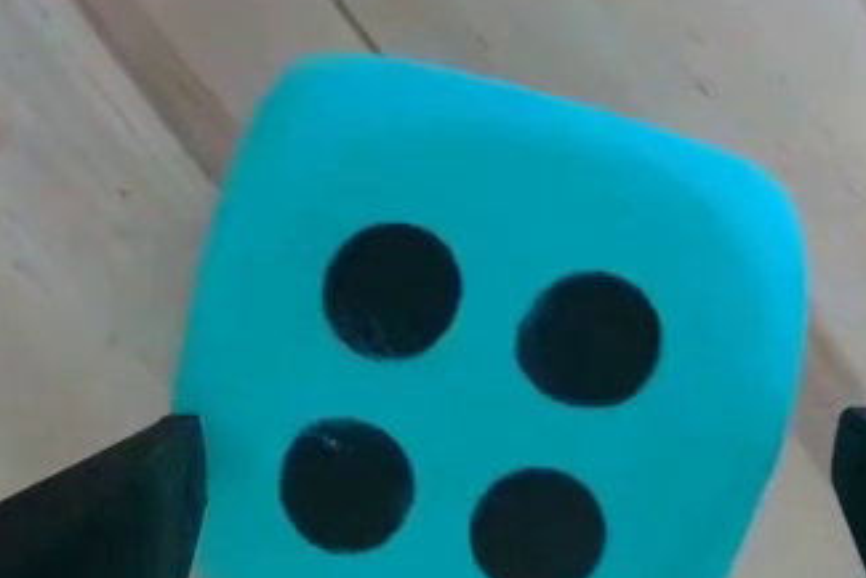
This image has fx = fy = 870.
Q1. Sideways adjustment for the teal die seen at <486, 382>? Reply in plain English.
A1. The sideways correction needed to align the end effector with the teal die seen at <486, 382> is 0.8 centimetres left.

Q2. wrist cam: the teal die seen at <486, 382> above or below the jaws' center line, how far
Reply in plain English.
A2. In the eye-in-hand camera, the up/down gap between the gripper's aim and the teal die seen at <486, 382> is 1.0 centimetres up.

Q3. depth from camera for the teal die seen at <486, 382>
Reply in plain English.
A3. From the lens, the teal die seen at <486, 382> is about 10.8 centimetres away.

